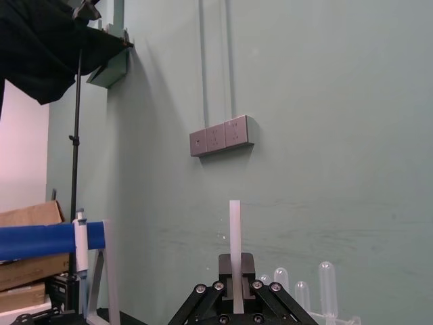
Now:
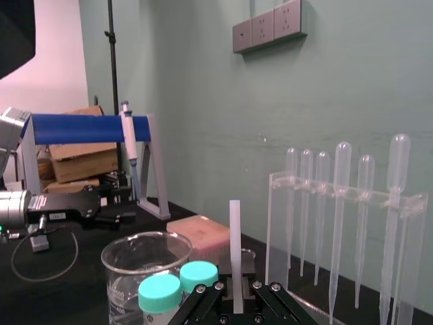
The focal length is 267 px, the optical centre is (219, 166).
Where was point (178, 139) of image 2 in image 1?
[137, 236]
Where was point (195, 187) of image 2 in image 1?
[154, 289]
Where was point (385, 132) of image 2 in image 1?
[330, 230]
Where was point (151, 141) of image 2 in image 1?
[105, 249]
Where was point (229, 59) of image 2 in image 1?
[187, 162]
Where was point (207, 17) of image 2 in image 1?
[167, 124]
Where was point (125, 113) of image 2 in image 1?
[79, 221]
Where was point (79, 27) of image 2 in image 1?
[46, 125]
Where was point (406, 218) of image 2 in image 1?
out of view
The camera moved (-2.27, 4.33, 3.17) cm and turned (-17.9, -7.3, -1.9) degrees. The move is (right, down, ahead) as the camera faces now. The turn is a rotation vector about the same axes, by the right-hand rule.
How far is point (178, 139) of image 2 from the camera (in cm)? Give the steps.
Match in image 1: (137, 236)
Lens distortion: small
With the camera's turn undone = (137, 236) rotated by (17.9, 7.3, 1.9) degrees = (174, 148)
Shift in y = 148 - 139 = 9 px, too small to triangulate
Estimated depth ≈ 128.1 cm
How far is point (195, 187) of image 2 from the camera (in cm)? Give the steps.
Match in image 1: (154, 289)
Lens distortion: small
With the camera's turn undone = (154, 289) rotated by (17.9, 7.3, 1.9) degrees = (191, 195)
Shift in y = 195 - 187 = 8 px, too small to triangulate
Estimated depth ≈ 121.8 cm
